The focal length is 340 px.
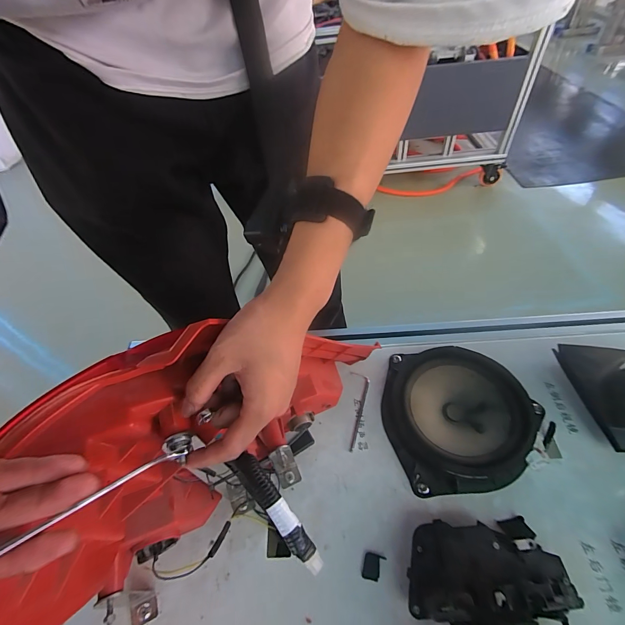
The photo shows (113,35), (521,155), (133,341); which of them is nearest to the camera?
(113,35)

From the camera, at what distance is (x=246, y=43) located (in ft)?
1.111

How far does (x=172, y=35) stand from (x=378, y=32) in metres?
0.197

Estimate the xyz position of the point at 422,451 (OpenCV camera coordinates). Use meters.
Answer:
(0.129, 0.162, 0.392)

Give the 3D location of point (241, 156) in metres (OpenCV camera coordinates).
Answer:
(-0.085, -0.187, 0.404)

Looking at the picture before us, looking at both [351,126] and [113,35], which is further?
[113,35]

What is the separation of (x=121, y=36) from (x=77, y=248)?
0.919 ft

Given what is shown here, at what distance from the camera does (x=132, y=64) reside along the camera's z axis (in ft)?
1.004

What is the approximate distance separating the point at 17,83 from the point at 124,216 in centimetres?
13.5

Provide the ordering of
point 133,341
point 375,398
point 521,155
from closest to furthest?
point 375,398, point 133,341, point 521,155

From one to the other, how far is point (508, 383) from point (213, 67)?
487mm

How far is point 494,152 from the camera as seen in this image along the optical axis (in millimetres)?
1485

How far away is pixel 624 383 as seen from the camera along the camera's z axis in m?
0.381

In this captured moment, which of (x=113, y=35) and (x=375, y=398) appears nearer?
(x=113, y=35)

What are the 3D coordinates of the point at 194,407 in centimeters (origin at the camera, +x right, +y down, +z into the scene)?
(-8.7, 7.0, 24.9)

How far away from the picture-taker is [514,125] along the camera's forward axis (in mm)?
1424

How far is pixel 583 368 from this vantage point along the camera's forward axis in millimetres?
418

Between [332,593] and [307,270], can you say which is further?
[332,593]

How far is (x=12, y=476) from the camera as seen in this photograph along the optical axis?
177 mm

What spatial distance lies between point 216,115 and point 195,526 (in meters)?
0.434

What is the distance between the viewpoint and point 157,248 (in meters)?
0.417

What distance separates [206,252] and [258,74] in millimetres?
225

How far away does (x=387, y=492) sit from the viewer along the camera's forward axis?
0.384 metres
